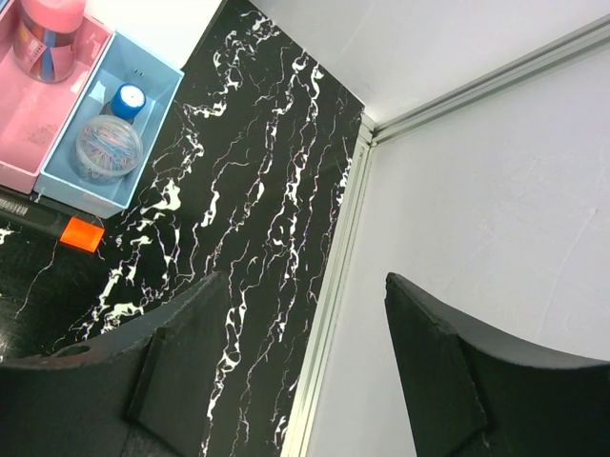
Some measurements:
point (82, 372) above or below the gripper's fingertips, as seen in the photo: Below
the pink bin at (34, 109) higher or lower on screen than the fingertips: Higher
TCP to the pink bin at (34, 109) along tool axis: 10.1 inches
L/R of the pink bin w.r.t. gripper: Left
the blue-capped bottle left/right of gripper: Left
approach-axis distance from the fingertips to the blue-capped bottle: 10.1 inches
